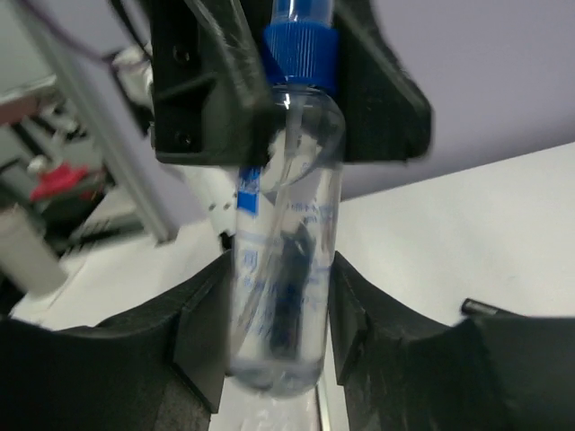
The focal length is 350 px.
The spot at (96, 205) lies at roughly 1.245 m from the camera.
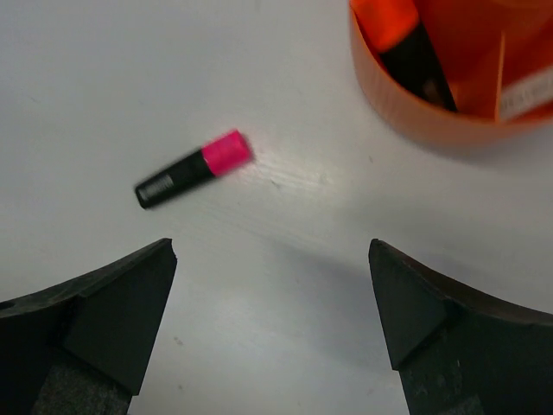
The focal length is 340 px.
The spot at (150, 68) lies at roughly 0.298 m from the camera.
